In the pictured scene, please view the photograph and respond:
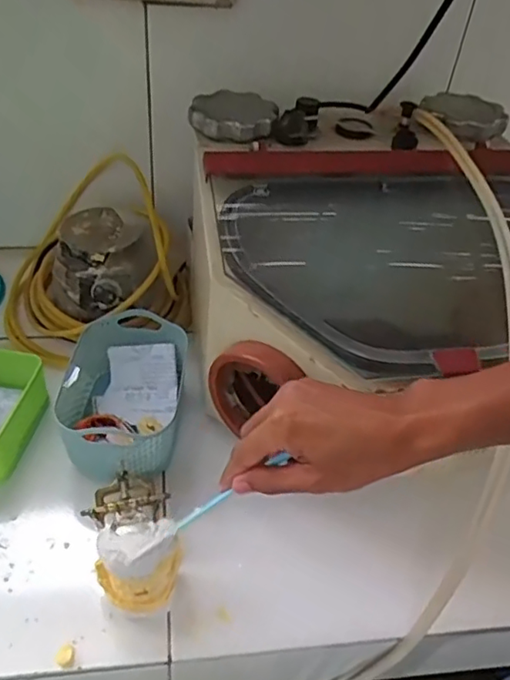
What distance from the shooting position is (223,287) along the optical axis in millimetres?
525

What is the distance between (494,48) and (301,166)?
2.015ft

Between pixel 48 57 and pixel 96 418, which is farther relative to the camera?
pixel 48 57

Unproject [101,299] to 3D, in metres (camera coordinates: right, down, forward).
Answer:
(-0.189, -0.049, 0.716)

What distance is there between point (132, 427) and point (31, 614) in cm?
20.0

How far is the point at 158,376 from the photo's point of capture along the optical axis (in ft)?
2.17

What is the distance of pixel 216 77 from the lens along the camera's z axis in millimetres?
840

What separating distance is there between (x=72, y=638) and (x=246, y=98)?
56.1 centimetres

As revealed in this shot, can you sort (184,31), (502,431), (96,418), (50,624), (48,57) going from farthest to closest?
(48,57) → (184,31) → (96,418) → (50,624) → (502,431)

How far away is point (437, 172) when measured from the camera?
2.025 feet

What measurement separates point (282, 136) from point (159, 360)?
282 millimetres

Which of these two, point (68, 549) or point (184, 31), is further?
point (184, 31)

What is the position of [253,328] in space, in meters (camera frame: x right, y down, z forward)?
(-0.002, -0.010, 0.523)

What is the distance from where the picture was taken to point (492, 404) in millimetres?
380

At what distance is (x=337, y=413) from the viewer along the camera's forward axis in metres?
0.39

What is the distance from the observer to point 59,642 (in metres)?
0.47

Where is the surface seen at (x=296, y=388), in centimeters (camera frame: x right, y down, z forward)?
(2.9, 3.3, 40.5)

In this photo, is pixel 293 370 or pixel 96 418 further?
pixel 96 418

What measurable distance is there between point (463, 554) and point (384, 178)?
1.193 ft

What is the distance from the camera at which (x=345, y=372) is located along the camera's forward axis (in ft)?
1.60

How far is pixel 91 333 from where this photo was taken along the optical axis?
0.67 metres

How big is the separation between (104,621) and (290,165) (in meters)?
0.45

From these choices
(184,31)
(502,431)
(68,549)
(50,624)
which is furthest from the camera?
(184,31)
